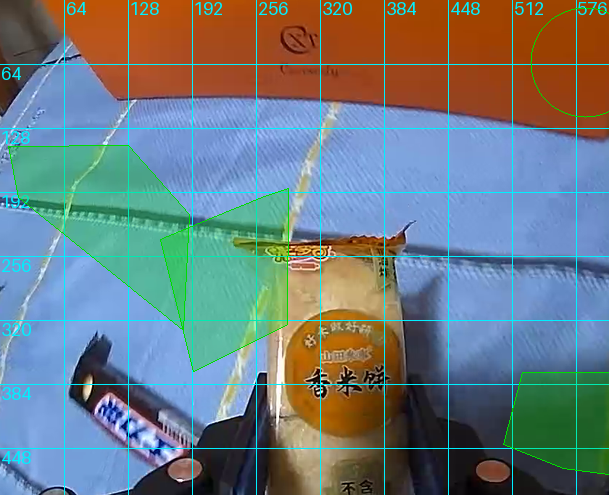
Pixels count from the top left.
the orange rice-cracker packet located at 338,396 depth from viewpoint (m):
0.102
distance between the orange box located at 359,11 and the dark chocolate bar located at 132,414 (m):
0.206
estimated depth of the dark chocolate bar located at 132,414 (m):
0.178
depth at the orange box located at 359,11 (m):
0.181
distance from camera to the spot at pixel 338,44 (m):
0.205
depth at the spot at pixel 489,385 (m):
0.159
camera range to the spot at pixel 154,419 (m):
0.178
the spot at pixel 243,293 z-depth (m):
0.205
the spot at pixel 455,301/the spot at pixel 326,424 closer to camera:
spot at pixel 326,424
